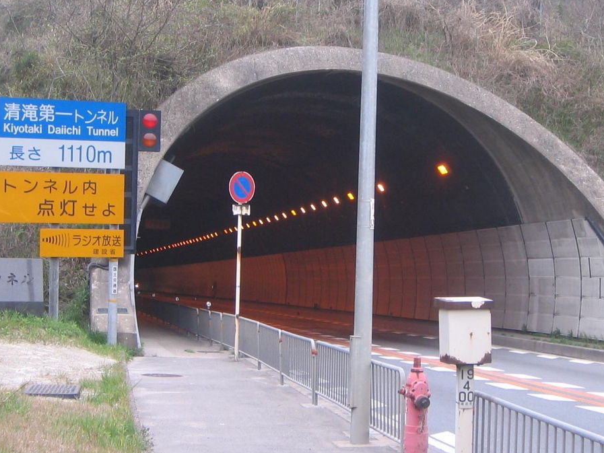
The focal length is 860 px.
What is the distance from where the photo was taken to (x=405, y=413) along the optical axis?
29.3 ft

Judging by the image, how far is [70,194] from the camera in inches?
789

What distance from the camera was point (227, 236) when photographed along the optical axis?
191 ft

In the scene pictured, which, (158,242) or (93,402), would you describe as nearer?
(93,402)

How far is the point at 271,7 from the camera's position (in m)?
26.6

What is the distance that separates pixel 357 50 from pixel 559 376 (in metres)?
10.8

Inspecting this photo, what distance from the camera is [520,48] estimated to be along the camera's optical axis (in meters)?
27.6

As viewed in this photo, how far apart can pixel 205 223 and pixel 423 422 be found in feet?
175

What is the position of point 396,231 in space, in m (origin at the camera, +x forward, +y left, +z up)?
(36.67, -4.01, -0.20)

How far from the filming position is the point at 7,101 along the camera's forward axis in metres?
19.2

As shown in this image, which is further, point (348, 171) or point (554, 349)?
point (348, 171)

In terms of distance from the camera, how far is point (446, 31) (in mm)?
27226

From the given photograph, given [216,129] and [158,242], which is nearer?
[216,129]

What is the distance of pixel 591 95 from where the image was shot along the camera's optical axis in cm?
2625

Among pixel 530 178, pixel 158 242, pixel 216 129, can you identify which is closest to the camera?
pixel 530 178

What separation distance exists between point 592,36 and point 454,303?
26.4 meters

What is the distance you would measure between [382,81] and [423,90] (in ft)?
3.82

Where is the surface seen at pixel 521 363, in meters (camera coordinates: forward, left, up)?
(20.59, -5.26, -3.28)

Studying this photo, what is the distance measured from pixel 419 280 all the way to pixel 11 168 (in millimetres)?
18052

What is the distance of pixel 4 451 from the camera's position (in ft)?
23.4

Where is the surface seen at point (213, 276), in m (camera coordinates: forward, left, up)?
(66.80, 6.82, -3.88)

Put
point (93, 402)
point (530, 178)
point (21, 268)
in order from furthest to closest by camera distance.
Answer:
1. point (530, 178)
2. point (21, 268)
3. point (93, 402)

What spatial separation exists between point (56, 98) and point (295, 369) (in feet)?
43.2
